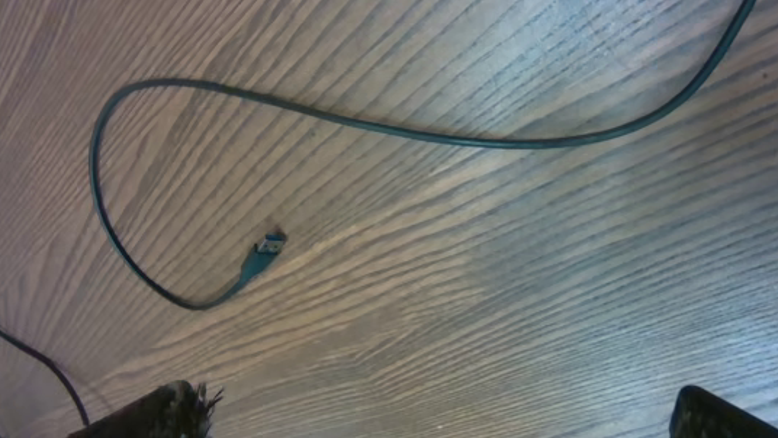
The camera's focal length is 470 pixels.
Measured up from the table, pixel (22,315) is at 0.0 cm.
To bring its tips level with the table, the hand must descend 14.7 cm.
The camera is 21.6 cm above the table.
